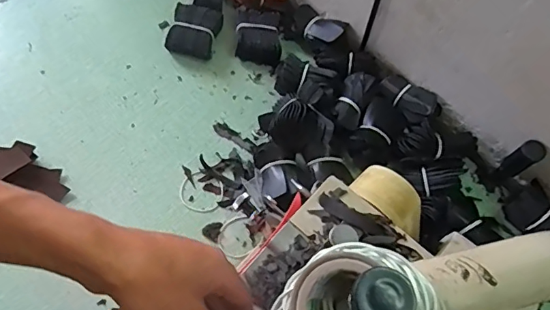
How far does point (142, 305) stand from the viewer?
11.07 inches

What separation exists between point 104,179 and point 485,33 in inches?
17.22

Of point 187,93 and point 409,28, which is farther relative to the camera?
point 187,93

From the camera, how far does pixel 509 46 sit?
472 mm

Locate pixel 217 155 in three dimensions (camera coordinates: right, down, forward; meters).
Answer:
(-0.072, 0.001, 0.577)

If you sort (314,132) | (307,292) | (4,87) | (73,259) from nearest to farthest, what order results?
(307,292) < (73,259) < (314,132) < (4,87)

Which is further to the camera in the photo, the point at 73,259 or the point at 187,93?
the point at 187,93

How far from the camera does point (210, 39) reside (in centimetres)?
62.2

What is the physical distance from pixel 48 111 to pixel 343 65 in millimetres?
377

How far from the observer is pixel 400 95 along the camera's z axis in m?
0.596

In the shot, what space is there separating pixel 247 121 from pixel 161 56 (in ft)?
0.487

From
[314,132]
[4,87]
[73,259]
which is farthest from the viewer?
[4,87]

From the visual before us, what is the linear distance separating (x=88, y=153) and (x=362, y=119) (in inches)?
13.22

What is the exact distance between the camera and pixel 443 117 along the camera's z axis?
613 mm

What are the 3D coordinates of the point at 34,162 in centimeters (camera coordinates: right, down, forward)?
(-28.4, 0.8, 53.8)

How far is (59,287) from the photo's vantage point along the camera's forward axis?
19.76 inches

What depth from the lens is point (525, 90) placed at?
498mm

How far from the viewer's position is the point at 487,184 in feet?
1.968

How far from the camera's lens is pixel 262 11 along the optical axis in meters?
0.643

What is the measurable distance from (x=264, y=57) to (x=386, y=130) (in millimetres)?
182

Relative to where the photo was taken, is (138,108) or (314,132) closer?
(314,132)

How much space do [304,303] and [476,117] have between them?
45.2 centimetres

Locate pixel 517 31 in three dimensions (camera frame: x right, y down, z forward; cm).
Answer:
(22.0, -11.1, 45.6)
